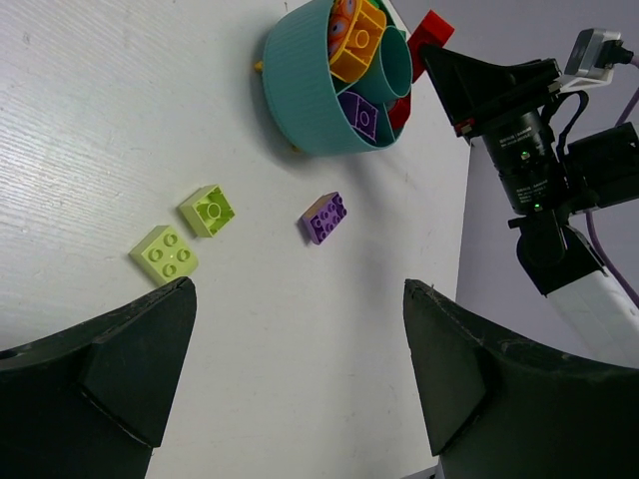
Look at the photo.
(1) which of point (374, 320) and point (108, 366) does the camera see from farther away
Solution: point (374, 320)
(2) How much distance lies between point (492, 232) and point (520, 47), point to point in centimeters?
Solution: 37.3
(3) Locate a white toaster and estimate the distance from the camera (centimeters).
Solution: no white toaster in view
